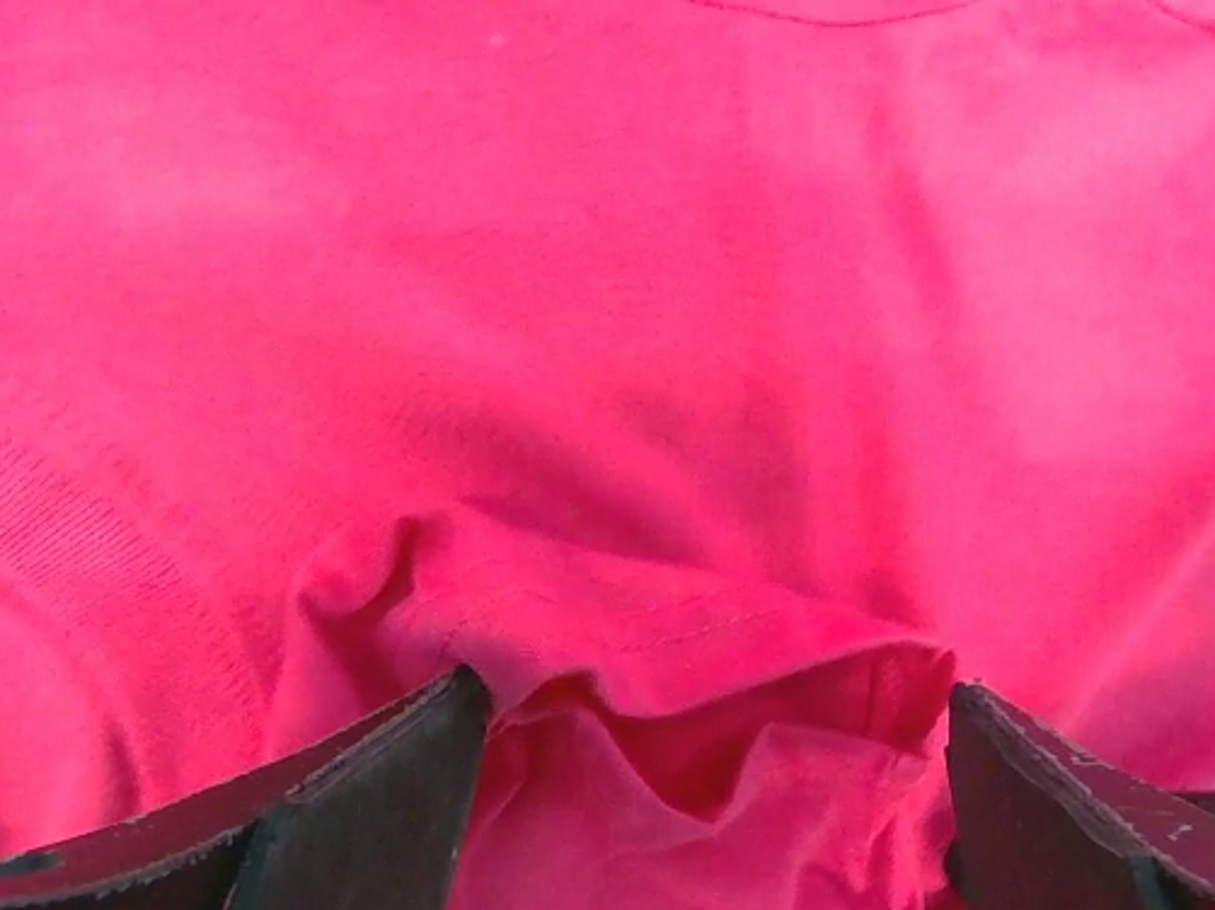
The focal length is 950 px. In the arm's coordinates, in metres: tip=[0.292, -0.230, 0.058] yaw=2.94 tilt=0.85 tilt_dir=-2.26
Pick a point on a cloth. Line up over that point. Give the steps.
Cloth: pixel (734, 376)
Spot straight below the gripper: (646, 661)
Gap right in the picture ≈ 0.023 m
Gap up in the picture ≈ 0.053 m
Picture right, in the arm's axes = (cos(yaw), sin(yaw)) = (cos(2.94), sin(2.94)) = (-0.980, 0.200)
Picture up, in the arm's axes = (-sin(yaw), cos(yaw)) = (-0.200, -0.980)
Move = gap right · picture right + gap up · picture up = 0.023 · (-0.980, 0.200) + 0.053 · (-0.200, -0.980) = (-0.033, -0.047) m
New position = tip + move = (0.292, -0.230) + (-0.033, -0.047) = (0.259, -0.277) m
Length of the move = √((-0.033)² + (-0.047)²) = 0.057 m
Already lined up (within 0.02 m)? 0.057 ≥ 0.02, so no
